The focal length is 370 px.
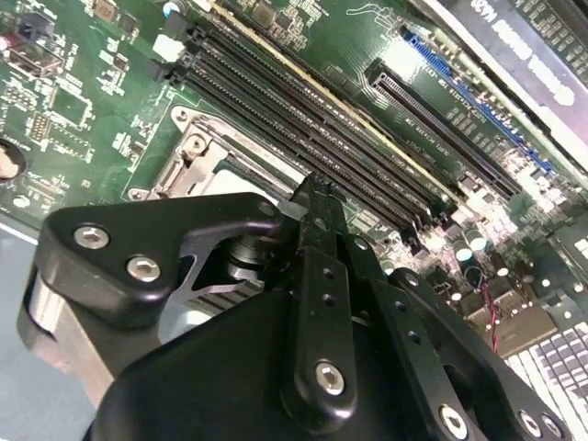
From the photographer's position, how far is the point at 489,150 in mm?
169

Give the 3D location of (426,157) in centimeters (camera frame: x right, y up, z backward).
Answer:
(6.4, 2.9, -17.3)

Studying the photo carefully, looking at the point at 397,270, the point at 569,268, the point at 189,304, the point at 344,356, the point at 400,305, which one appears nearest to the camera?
the point at 344,356

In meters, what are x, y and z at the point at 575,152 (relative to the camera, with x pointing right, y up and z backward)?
(0.073, 0.017, -0.093)

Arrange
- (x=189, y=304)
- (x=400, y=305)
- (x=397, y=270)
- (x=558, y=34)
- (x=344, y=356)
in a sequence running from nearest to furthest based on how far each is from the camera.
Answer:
(x=344, y=356)
(x=400, y=305)
(x=397, y=270)
(x=558, y=34)
(x=189, y=304)

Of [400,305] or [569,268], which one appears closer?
[400,305]

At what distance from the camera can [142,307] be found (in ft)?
0.22

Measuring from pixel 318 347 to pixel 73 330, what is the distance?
1.78 inches

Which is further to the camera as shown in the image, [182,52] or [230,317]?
[182,52]

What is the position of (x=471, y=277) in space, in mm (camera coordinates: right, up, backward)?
(99, -32, -200)

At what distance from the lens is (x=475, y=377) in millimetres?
89

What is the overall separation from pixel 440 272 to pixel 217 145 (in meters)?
0.14

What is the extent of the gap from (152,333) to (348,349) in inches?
1.51

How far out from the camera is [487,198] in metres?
0.18

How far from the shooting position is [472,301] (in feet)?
0.71

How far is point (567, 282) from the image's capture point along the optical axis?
185 millimetres

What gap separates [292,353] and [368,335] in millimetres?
28

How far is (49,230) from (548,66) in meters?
0.11

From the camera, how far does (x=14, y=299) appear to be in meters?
0.19

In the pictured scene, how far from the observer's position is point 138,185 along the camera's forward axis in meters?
0.19

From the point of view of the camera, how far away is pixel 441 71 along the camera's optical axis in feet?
0.47

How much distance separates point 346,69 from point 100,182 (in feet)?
0.46

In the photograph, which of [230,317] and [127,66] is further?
[127,66]
